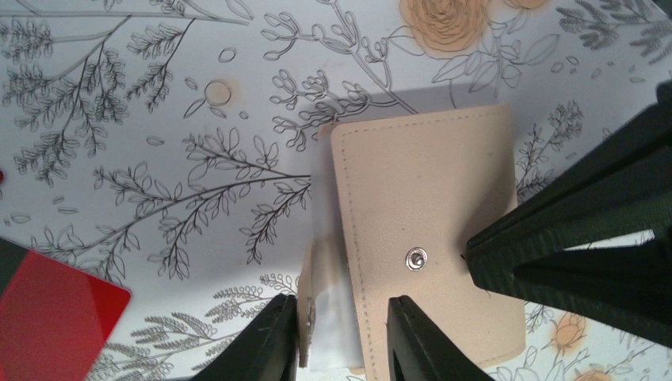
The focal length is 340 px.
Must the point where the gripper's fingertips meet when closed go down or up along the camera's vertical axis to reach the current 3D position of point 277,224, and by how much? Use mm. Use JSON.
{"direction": "up", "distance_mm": 21}

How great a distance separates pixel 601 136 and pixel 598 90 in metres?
0.021

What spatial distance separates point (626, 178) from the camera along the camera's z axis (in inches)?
3.64

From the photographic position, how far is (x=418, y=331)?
0.072m

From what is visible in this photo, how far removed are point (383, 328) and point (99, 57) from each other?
13.6 cm

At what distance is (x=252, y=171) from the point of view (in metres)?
0.128

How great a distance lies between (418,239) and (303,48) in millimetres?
82

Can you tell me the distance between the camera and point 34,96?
0.111 meters

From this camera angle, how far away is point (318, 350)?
5.37 inches

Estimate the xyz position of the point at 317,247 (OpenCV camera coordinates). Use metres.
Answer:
(-0.008, 0.023, 0.136)

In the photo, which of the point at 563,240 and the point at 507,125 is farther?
the point at 507,125

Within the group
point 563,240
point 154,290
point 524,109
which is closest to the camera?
point 563,240

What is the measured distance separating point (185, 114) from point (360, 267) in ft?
0.271

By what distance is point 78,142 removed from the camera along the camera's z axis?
11.5 centimetres

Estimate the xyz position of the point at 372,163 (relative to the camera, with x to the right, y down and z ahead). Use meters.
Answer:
(0.012, -0.009, 0.122)

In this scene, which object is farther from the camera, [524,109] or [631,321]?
[524,109]

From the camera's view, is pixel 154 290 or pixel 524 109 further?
pixel 524 109

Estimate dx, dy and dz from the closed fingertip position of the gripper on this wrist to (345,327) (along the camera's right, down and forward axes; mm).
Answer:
(2, 20, 41)

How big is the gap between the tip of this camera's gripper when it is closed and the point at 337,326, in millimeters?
45

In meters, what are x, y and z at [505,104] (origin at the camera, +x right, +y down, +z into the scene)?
(0.065, -0.033, 0.133)

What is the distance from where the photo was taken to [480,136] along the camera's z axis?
0.129 meters

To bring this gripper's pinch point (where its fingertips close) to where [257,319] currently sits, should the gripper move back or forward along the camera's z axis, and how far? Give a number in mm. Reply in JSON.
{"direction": "back", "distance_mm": 19}

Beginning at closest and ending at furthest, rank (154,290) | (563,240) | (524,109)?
1. (563,240)
2. (154,290)
3. (524,109)

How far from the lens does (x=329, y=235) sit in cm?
13.6

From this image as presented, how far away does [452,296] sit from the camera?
13.3 cm

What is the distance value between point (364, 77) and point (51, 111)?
109 mm

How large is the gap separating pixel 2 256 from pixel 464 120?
0.546 feet
